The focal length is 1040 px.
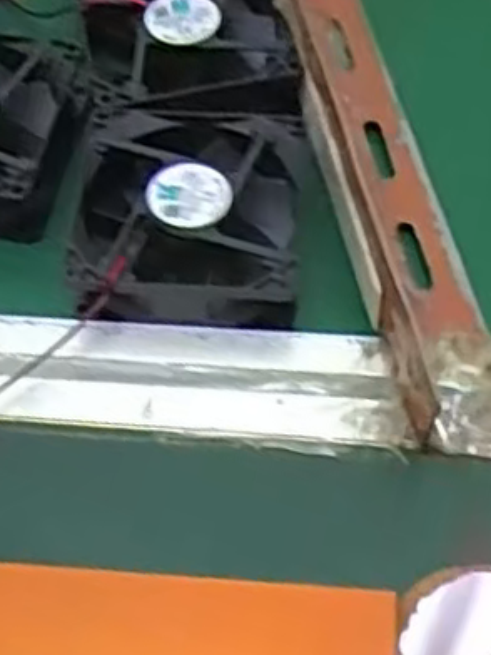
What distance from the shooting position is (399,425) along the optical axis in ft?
1.139

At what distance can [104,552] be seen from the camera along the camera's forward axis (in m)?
0.334

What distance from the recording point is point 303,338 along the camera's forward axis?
37.1cm

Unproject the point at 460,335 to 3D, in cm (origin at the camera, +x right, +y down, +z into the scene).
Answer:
(7.3, 0.3, 36.2)

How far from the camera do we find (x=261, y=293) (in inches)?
13.99

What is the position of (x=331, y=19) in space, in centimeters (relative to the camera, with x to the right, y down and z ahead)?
(3.4, -12.3, 45.2)

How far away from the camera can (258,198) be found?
0.402 metres

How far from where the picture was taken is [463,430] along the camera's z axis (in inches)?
13.55

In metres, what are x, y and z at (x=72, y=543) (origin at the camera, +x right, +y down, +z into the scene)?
(-0.056, 0.070, 0.331)

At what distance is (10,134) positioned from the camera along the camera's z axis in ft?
1.332

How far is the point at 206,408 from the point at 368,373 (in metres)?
0.057

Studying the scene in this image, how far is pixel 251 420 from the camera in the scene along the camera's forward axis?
0.351m

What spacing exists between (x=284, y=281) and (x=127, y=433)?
0.240 ft

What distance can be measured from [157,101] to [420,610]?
216 mm

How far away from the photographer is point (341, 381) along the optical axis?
36.0 centimetres
